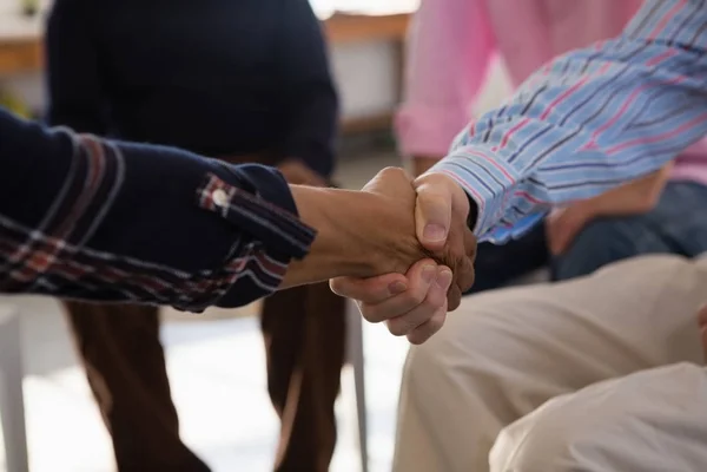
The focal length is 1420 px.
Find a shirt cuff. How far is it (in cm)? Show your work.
Location: (487, 190)
Edge pixels: (460, 149), (515, 236)
Span in the image = √((515 - 460)² + (236 - 149)²) = 103 px
True span ≈ 8.0 cm
Depth = focal length × true span / span in the image = 1420 × 8.0 / 103 = 110.3 cm
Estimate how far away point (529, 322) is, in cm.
112.4
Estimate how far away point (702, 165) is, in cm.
139.7
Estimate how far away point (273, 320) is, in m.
1.521
